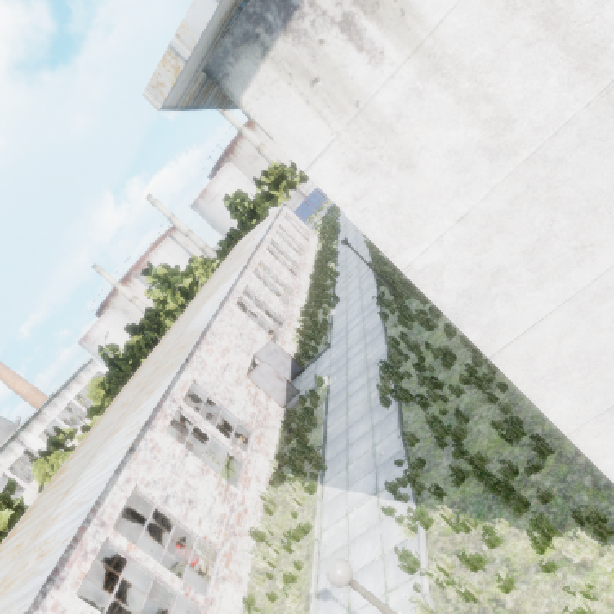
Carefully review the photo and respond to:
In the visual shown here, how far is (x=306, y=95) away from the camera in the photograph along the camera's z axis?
4969 millimetres

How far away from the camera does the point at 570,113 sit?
4917mm

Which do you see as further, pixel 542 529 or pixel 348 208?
pixel 542 529

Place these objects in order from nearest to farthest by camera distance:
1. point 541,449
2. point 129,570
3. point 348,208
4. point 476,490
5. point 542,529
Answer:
point 348,208 < point 542,529 < point 541,449 < point 476,490 < point 129,570

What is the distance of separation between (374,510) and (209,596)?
4948 mm

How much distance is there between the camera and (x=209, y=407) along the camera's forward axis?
3474 cm

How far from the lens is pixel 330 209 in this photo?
63748 millimetres

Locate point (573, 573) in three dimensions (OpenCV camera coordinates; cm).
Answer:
(384, 390, 754)

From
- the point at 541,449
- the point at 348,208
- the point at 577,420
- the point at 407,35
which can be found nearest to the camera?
the point at 407,35

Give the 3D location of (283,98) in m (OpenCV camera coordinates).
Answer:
(-0.24, -1.87, 4.99)

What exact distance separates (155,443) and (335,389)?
7471 millimetres

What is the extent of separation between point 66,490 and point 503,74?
1595 cm

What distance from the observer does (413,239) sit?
17.5ft

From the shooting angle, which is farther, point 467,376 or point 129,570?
point 129,570

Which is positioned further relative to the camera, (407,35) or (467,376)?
(467,376)

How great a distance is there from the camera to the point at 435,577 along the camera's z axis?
9343 mm

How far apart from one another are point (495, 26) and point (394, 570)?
941 cm

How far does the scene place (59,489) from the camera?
16.2m

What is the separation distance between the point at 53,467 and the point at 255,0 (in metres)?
33.4

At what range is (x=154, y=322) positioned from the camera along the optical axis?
52596 mm

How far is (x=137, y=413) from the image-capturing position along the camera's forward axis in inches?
681

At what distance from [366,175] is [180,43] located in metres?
1.97

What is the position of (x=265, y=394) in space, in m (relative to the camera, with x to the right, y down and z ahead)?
(-1.92, 3.95, 22.85)
